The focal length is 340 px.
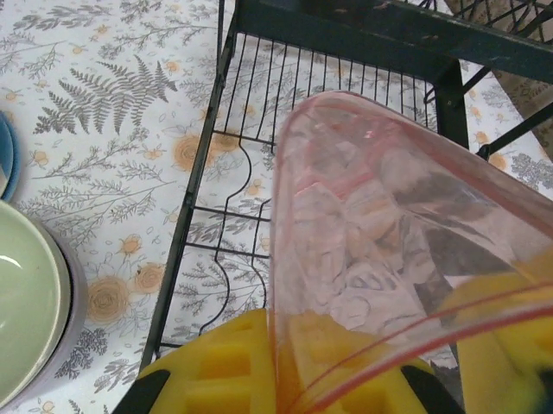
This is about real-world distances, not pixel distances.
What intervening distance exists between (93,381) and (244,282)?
0.15 meters

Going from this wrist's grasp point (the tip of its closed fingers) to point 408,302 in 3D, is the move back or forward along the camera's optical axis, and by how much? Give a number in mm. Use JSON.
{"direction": "forward", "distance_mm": 42}

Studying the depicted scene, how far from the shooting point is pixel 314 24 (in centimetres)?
39.9

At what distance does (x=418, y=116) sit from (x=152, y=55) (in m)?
0.36

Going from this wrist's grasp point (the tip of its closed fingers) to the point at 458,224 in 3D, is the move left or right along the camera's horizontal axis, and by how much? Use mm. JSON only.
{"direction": "right", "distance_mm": 75}

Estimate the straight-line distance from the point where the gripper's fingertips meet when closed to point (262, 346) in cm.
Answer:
2.2

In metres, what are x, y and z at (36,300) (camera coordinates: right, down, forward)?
(-0.210, 0.081, 0.288)

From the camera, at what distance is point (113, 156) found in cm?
35.7

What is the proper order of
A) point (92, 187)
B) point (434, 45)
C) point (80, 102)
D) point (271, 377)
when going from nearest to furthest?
point (271, 377), point (434, 45), point (92, 187), point (80, 102)

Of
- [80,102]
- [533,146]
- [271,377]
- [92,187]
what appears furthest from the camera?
[533,146]

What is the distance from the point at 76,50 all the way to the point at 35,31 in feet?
0.17

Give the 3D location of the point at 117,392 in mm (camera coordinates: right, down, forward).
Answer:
(-140, 160, 288)

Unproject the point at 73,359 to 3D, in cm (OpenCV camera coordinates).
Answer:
(-17.9, 13.2, 28.9)

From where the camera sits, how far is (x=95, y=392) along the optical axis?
28.5 cm

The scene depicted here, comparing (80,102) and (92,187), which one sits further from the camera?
(80,102)

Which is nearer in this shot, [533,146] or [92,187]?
[92,187]

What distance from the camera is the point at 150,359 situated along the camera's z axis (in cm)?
26.8

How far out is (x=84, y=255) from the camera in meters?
0.32

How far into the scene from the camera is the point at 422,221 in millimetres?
148

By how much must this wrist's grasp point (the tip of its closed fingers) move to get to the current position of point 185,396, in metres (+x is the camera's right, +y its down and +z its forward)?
(-0.018, -0.001, -0.035)

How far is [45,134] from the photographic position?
1.152ft

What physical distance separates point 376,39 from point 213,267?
33.7 centimetres

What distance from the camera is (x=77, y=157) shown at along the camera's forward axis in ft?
1.15

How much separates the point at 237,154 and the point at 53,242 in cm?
20.6

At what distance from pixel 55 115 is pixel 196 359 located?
390 mm

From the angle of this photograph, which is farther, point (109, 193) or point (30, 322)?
point (109, 193)

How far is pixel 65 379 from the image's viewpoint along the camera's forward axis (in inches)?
11.17
